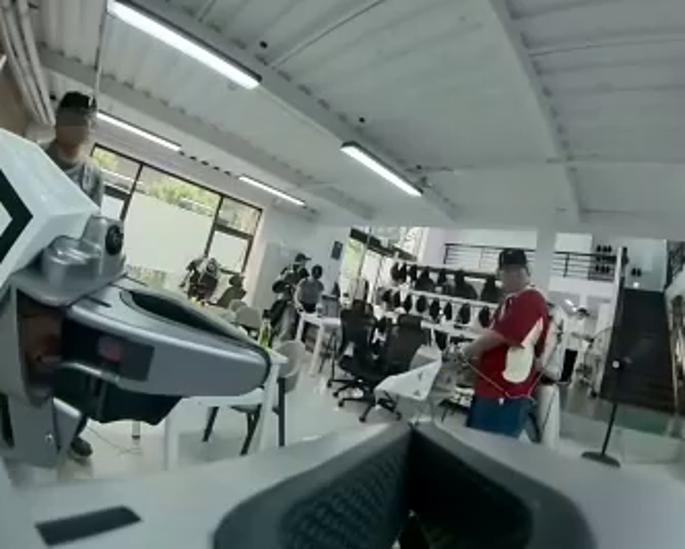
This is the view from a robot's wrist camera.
What's the depth to the surface at (384, 60)?
a. 11 feet b. 7 feet
b.
Say the depth of the surface at (333, 112).
a. 3 feet b. 6 feet c. 10 feet d. 16 feet
c.
Not the pixel distance, the real one: how far is the surface at (432, 106) from the surface at (556, 104)?
a. 1 foot b. 7 feet c. 3 feet d. 2 feet
c.
Which of the two, the surface at (506, 151) or the surface at (556, 104), is further from the camera?
a. the surface at (556, 104) b. the surface at (506, 151)
b.
Is the distance from the camera to the surface at (331, 168) greater than the distance to the surface at (285, 67)?
a. No b. Yes
b.
What depth does the camera see the surface at (432, 106) at?
a. 15 feet b. 30 feet c. 8 feet d. 4 feet
c.
